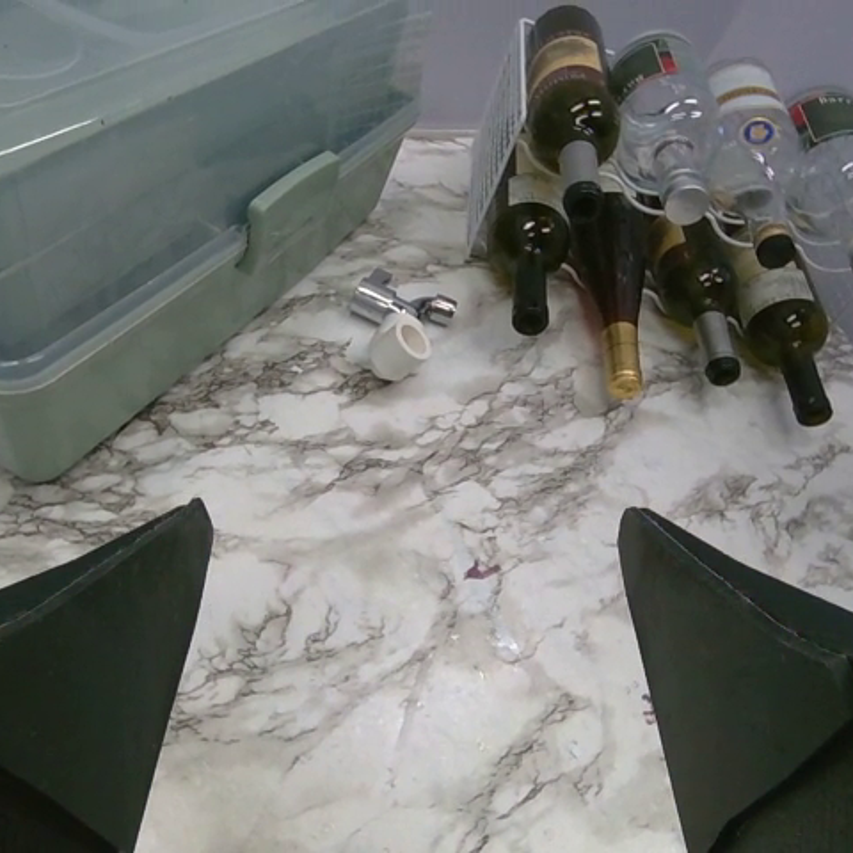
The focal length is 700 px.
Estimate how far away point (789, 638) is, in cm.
7.9
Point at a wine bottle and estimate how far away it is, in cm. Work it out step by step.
Location: (693, 276)
Edges: (665, 311), (732, 288)
Size in the image = √((732 - 665)² + (311 - 288)²) = 71 px
True size ≈ 6.4 cm
Depth = focal length × true size / size in the image = 700 × 6.4 / 71 = 63.1 cm
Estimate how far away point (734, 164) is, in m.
0.601
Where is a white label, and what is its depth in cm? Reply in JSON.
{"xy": [781, 285], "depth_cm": 66.4}
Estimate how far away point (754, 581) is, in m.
0.100
